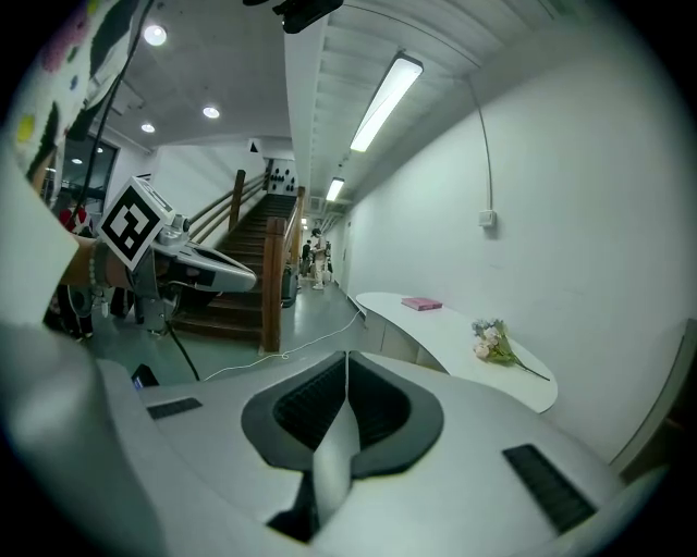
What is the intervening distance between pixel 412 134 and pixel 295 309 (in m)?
2.90

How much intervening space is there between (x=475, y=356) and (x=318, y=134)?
2816 mm

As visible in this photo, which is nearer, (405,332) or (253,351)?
(405,332)

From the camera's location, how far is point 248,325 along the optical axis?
1513mm

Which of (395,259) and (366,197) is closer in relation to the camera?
(395,259)

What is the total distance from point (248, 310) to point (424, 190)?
6.990ft

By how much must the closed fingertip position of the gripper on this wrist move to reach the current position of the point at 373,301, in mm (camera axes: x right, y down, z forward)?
(163, 124, 921)

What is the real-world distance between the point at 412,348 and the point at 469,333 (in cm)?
39.2

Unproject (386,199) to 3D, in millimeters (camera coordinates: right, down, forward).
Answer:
(500, -997, 2048)

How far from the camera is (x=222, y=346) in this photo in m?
1.26

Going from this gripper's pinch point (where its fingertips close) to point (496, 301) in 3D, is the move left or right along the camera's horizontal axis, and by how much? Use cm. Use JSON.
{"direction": "right", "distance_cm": 79.2}

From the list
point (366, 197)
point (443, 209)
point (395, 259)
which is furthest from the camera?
point (366, 197)

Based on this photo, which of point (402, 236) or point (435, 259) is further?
point (402, 236)

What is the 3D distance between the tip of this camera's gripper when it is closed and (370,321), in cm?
94.0

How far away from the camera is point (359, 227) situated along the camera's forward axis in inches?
116.78

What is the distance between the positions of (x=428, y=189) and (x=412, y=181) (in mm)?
322

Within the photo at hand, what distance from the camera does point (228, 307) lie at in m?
1.55

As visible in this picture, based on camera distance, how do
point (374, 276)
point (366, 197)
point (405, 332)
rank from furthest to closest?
point (366, 197) → point (374, 276) → point (405, 332)

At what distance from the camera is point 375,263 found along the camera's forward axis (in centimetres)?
224.8

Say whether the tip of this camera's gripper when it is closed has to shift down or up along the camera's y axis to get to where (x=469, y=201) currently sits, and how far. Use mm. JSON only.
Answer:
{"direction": "up", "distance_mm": 525}

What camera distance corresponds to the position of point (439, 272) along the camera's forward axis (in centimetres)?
113.5

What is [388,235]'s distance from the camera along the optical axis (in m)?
1.95

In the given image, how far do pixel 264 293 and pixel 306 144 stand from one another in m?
2.16

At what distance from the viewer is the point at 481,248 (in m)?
0.80

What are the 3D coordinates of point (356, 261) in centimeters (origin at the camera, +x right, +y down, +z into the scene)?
(14.9, -23.2, 300.5)

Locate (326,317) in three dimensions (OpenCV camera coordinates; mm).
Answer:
(-339, 652, 2419)

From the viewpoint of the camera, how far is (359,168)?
2590mm
